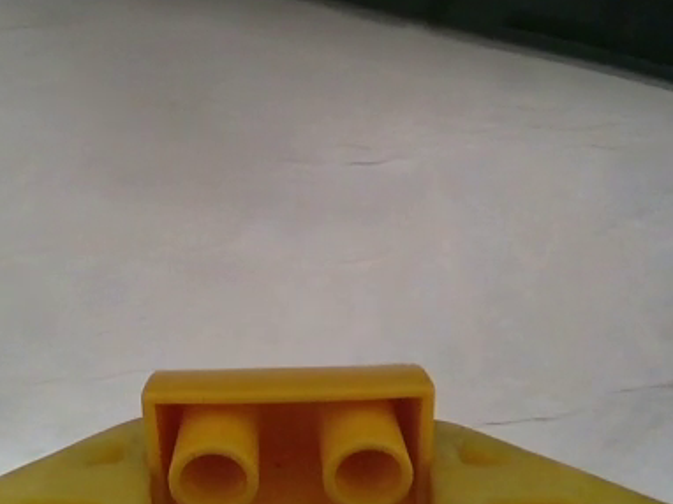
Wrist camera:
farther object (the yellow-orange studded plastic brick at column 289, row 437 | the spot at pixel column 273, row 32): spot at pixel column 273, row 32
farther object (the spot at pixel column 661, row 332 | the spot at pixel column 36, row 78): spot at pixel column 661, row 332
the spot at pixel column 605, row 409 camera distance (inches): 8.8
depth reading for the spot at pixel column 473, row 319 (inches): 8.2
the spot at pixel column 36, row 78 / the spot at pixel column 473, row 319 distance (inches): 5.4
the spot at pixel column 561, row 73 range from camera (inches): 7.9
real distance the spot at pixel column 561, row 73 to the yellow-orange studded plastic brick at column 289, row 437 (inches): 6.2
